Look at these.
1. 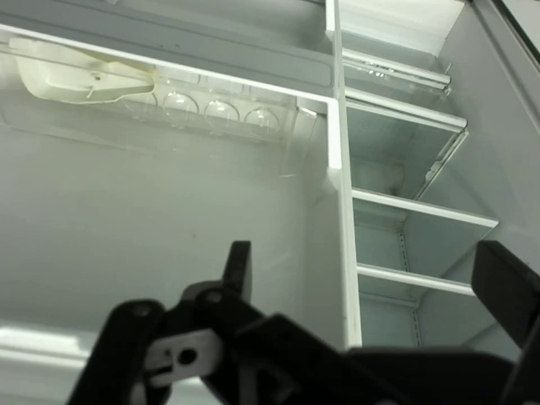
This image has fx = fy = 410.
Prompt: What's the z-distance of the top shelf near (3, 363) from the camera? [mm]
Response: 319

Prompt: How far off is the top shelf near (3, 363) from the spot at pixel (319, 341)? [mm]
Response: 325

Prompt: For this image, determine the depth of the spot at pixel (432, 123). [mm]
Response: 1150

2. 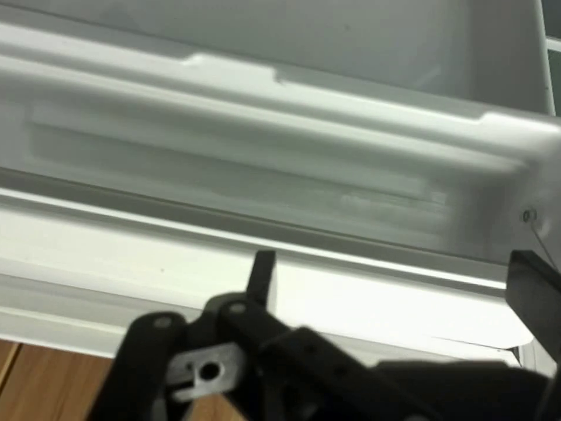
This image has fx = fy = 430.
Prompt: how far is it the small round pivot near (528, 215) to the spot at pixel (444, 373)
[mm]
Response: 221

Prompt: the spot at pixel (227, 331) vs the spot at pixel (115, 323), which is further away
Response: spot at pixel (115, 323)

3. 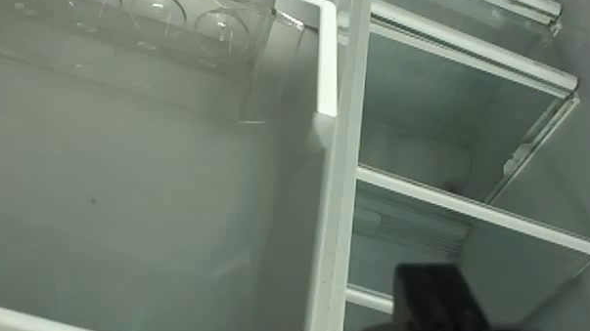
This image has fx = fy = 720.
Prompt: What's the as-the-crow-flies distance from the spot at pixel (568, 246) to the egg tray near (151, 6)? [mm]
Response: 724

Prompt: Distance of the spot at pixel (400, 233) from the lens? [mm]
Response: 1518

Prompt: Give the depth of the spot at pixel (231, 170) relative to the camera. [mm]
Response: 561

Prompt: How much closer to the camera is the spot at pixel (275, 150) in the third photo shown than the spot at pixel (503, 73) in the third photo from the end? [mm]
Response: 522

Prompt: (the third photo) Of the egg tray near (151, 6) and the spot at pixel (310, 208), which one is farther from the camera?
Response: egg tray near (151, 6)

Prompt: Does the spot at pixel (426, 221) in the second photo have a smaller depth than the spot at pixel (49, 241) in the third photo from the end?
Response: yes

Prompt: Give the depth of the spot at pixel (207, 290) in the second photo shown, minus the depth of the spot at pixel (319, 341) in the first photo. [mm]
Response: 181

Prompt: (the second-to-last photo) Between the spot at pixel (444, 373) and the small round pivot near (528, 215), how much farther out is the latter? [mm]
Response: 178

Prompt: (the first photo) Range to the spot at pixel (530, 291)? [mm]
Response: 123

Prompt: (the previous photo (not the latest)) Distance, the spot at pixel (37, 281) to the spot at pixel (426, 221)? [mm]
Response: 273

